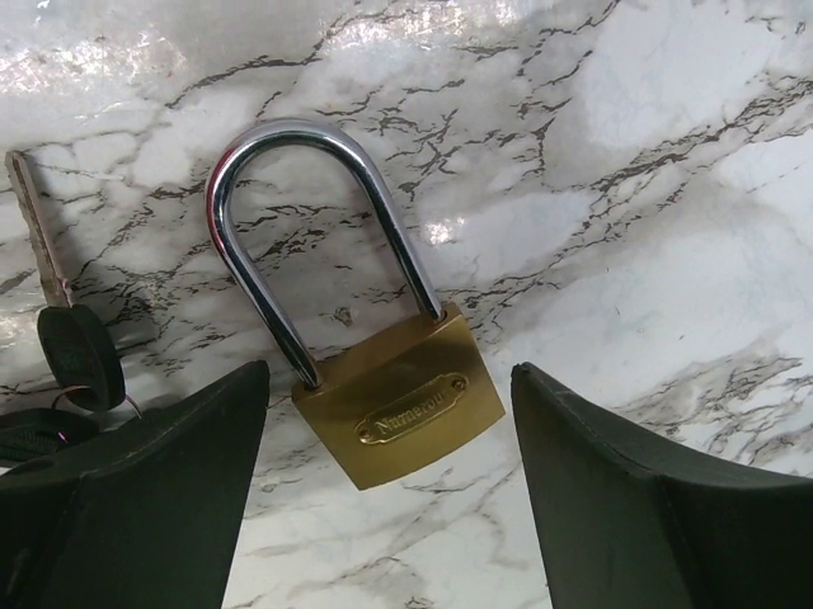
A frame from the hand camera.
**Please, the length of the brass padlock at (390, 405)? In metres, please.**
0.114 m

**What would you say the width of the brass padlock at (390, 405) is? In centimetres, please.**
4.7 cm

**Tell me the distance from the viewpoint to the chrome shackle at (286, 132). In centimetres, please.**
12.4 cm

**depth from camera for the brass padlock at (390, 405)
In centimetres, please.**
15.2 cm

